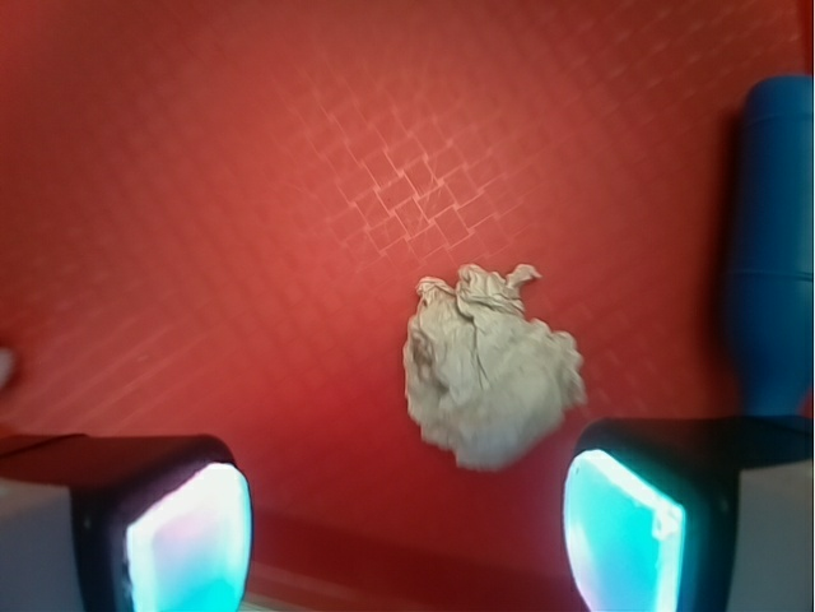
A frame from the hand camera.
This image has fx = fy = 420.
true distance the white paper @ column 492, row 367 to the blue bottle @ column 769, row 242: 8.0 cm
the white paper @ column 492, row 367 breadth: 4.6 cm
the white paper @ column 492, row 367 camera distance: 10.2 cm
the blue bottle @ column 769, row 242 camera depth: 9.9 cm
